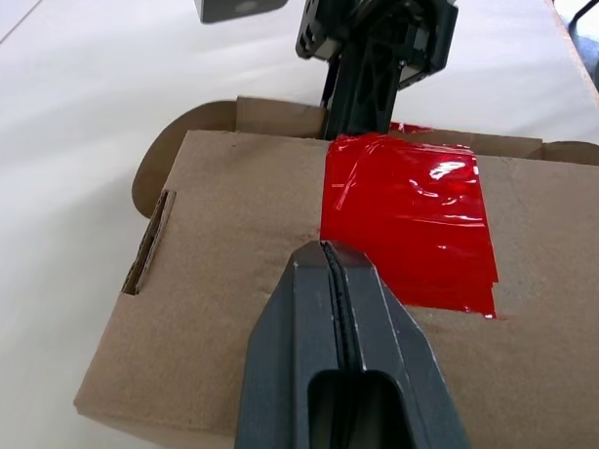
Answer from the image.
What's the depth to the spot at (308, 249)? ~0.089 meters
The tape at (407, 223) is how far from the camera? ~0.109 meters
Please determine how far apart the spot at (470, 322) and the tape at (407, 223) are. ~0.031 meters
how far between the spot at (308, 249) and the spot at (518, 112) ~0.206 meters
